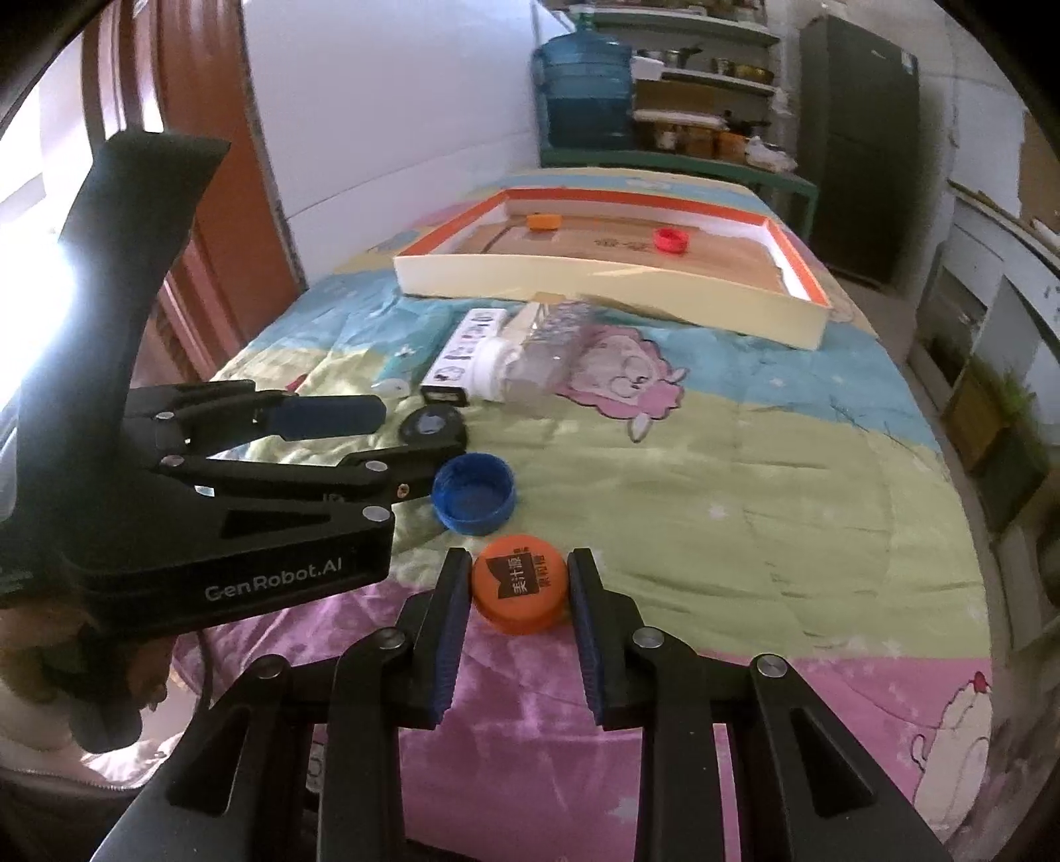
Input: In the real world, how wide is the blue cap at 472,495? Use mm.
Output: 30 millimeters
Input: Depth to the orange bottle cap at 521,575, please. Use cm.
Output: 11.6 centimeters
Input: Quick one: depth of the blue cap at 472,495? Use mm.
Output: 153 millimeters
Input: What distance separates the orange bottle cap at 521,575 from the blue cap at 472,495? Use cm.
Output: 4.5 centimeters
